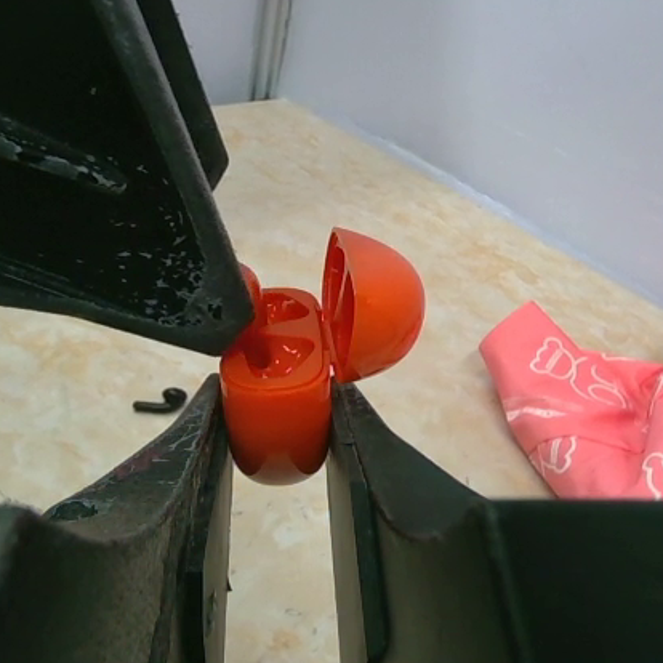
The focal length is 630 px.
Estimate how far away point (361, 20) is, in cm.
78.8
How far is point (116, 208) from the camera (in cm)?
9.2
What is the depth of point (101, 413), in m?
0.37
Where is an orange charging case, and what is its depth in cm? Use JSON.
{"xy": [357, 332], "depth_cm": 10.7}
